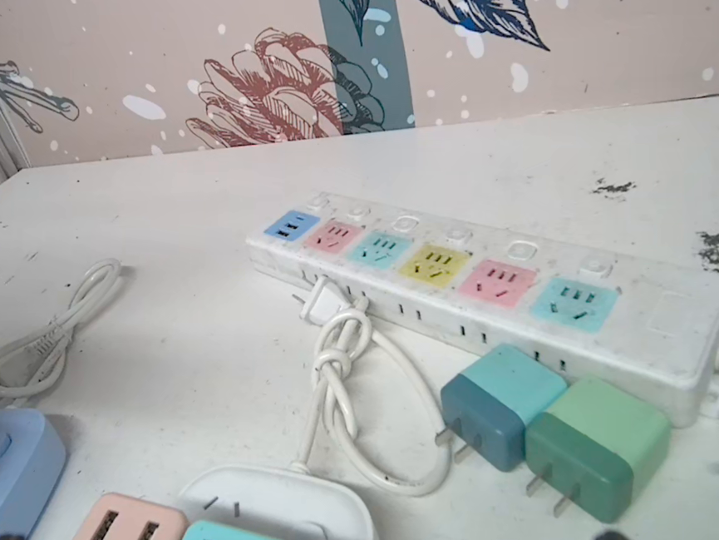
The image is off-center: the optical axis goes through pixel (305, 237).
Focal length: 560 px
In the camera's frame, with x right, y down, z forward, what is the (x, y, z) position of the long white power strip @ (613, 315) in m?
(0.150, 0.036, 0.277)
